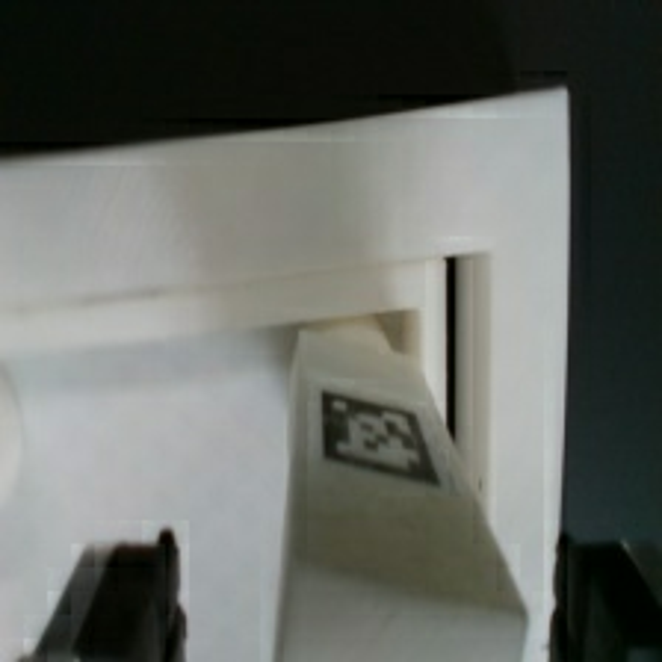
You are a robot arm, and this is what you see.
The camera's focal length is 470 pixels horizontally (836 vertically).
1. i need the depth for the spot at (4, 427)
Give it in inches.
Close to 5.4 inches.
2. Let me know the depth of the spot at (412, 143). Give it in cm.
11.0 centimeters or so.
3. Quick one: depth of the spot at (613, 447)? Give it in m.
Estimated at 0.155 meters.
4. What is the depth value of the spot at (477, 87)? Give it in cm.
It's roughly 13.6 centimeters from the lens.
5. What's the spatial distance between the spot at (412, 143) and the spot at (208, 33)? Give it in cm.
About 6.1 centimeters, straight-line.
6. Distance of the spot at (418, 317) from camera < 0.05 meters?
no
